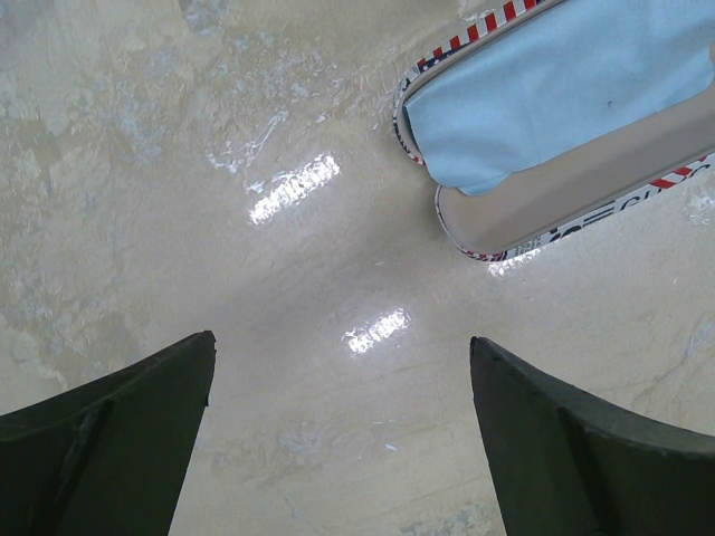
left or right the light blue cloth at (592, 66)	Right.
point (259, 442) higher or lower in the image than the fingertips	Lower.
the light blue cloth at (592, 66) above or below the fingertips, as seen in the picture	Above.
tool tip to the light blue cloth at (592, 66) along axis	0.121m.
